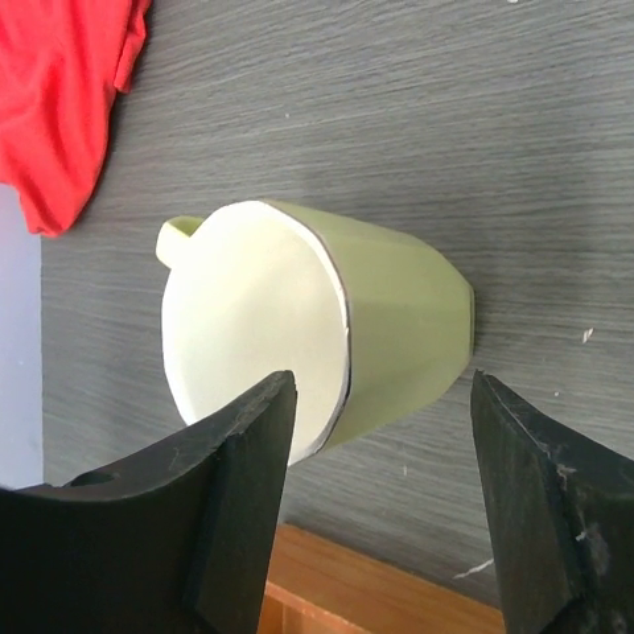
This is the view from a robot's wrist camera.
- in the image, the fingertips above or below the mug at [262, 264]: below
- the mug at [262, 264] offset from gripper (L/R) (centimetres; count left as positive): 4.0
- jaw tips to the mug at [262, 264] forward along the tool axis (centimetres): 4.4
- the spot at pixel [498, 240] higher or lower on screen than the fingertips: higher
